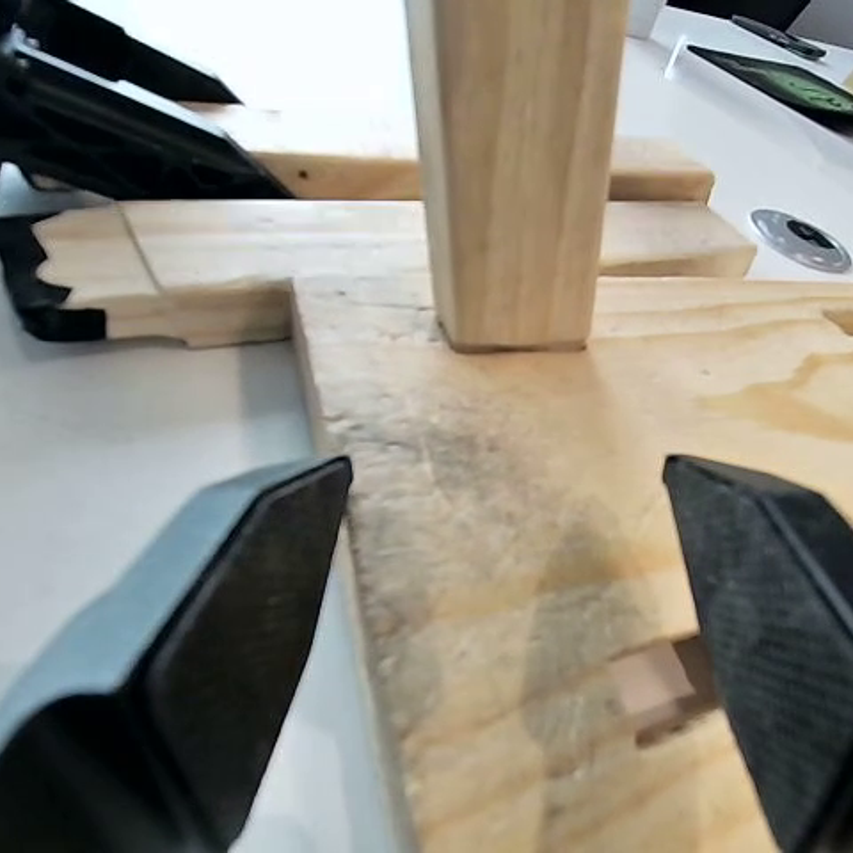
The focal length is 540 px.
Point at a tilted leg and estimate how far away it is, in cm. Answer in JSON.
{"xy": [512, 160], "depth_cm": 11.0}
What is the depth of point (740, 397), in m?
0.142
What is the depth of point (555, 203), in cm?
11.7
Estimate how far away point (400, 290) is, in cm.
14.1
